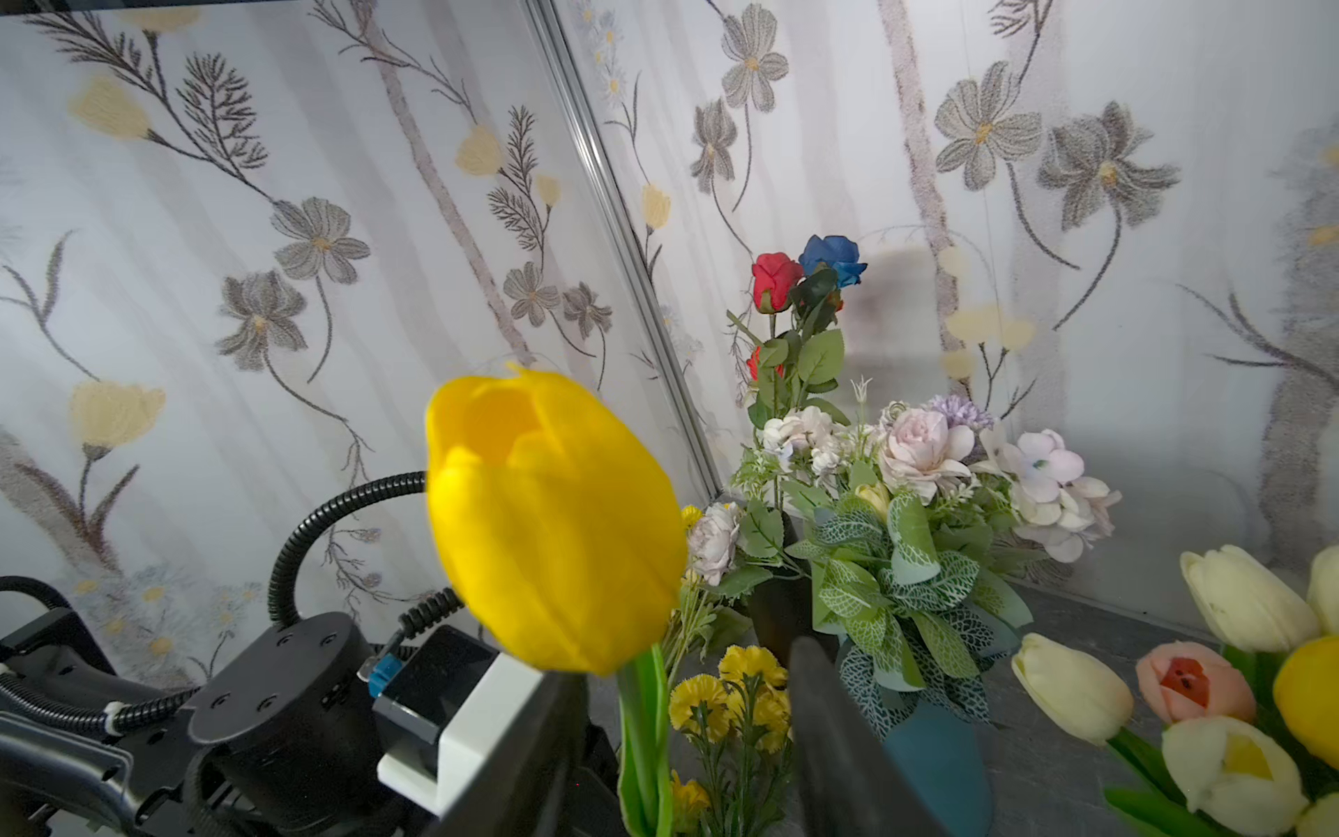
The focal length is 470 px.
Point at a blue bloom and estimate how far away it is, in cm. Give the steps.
Location: (834, 251)
Edges: (804, 248), (863, 270)
Size in pixels = √((863 − 804)² + (270 − 248)²) = 63 px
Real size ≈ 6.5 cm
Distance from the camera = focal length × real size ÷ size in pixels = 470 × 6.5 ÷ 63 = 48.5 cm
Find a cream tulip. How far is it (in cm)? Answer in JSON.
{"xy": [1234, 774], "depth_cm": 15.0}
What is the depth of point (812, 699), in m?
0.08
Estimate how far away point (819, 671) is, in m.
0.08
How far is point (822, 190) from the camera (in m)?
0.61
